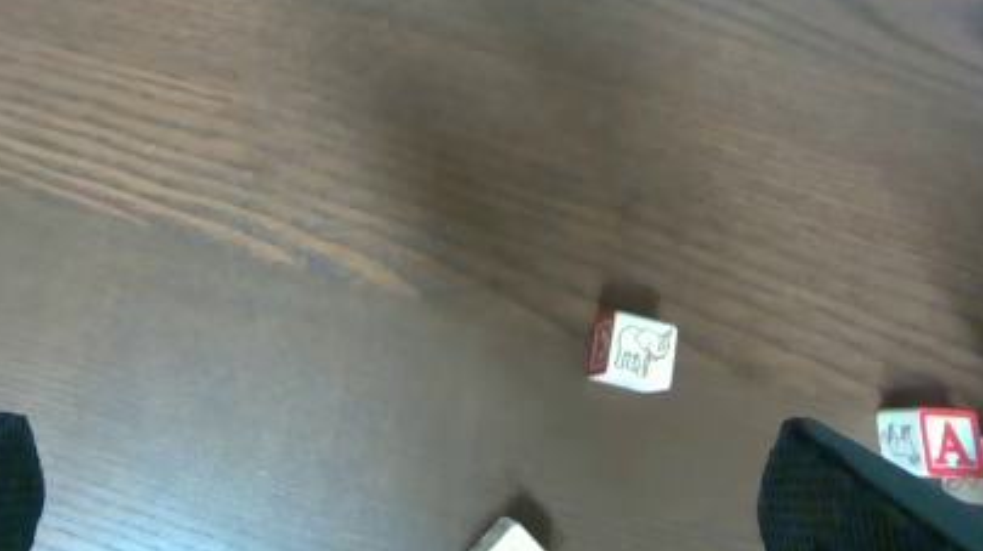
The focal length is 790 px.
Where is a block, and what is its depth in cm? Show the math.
Location: (634, 338)
Endpoints: (594, 342), (674, 362)
Size in the image = sqrt((674 - 594)**2 + (362 - 342)**2) = 82 px
Physical size ~ 3.7 cm
Depth = focal length * physical size / size in the image = 790 * 3.7 / 82 = 35.6 cm
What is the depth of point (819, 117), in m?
0.442
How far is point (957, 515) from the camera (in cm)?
6.8
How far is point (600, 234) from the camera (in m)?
0.409
